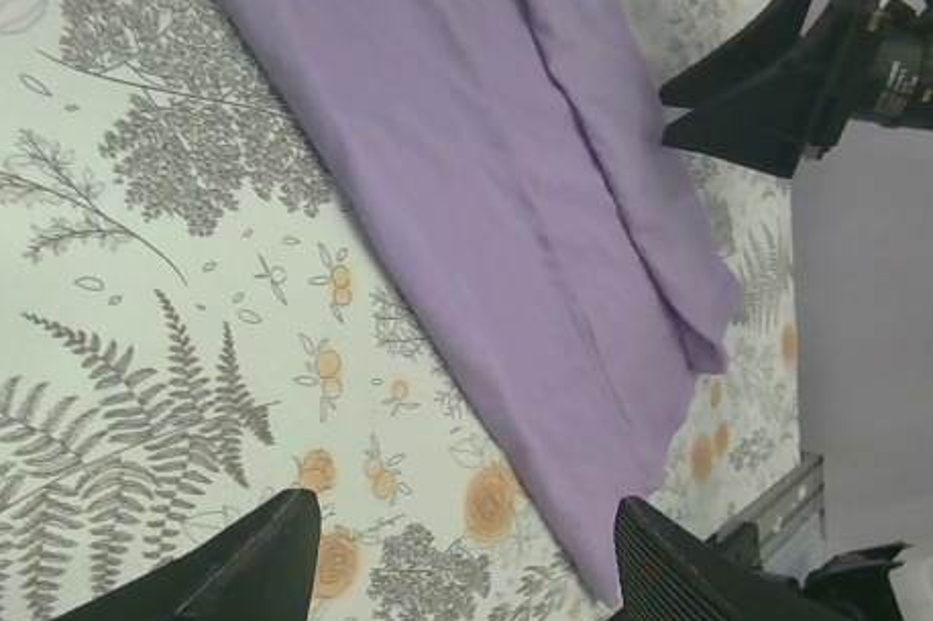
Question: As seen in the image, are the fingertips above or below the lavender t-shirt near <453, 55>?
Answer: below

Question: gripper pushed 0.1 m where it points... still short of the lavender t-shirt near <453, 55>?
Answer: yes

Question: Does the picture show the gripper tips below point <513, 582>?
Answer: no

